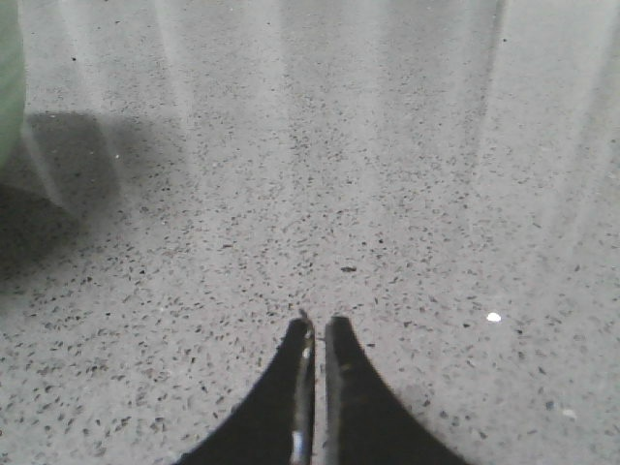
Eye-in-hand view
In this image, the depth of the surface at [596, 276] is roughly 18.4 cm.
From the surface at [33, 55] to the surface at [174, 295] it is 36.6 cm.
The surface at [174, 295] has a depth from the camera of 18.4 cm.
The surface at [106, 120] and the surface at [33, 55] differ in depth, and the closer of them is the surface at [106, 120].
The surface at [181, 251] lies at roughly 20.5 cm from the camera.
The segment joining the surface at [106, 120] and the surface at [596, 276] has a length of 29.2 cm.
